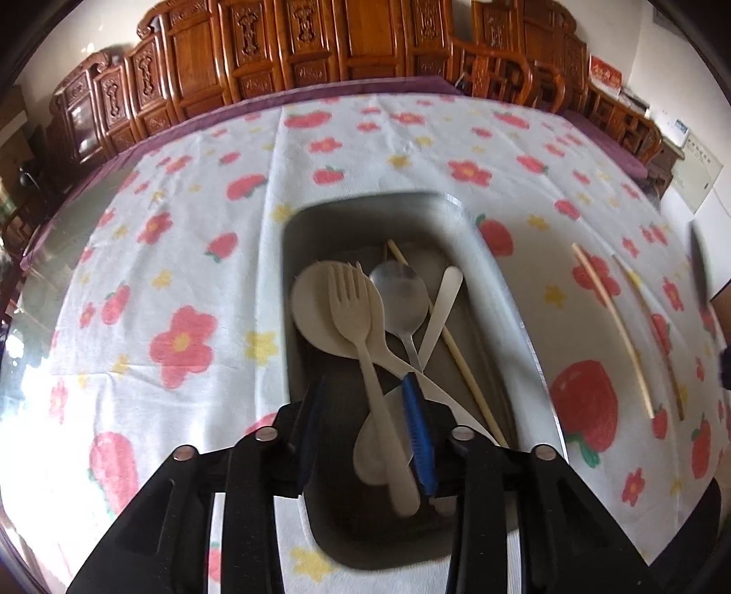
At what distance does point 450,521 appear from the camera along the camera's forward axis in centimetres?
12.5

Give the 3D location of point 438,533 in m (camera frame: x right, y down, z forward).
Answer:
(0.042, 0.127, 0.120)

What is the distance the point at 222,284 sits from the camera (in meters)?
0.212

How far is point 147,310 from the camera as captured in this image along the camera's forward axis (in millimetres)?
203

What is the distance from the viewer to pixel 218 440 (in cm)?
15.2

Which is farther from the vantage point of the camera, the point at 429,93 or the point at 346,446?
the point at 429,93

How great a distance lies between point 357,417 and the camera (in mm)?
160

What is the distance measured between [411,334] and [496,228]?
144 mm

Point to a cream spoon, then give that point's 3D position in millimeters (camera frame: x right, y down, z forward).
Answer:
(313, 310), at (-29, 0, 156)

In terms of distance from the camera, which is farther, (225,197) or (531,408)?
(225,197)

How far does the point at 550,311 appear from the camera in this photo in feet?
0.631

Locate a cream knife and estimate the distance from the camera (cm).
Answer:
(441, 306), 18.3 cm

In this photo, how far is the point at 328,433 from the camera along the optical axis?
0.509 ft

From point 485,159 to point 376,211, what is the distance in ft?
0.733

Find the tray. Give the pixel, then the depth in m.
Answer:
[498,292], 0.148 m

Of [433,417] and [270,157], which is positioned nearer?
[433,417]

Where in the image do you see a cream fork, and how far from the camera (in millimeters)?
(351,297), 167 millimeters

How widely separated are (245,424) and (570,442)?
22.2cm

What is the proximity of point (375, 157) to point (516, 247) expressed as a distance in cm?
19.1

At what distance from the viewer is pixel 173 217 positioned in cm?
26.6

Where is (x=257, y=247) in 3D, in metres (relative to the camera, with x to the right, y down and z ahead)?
(-0.094, -0.055, 0.231)
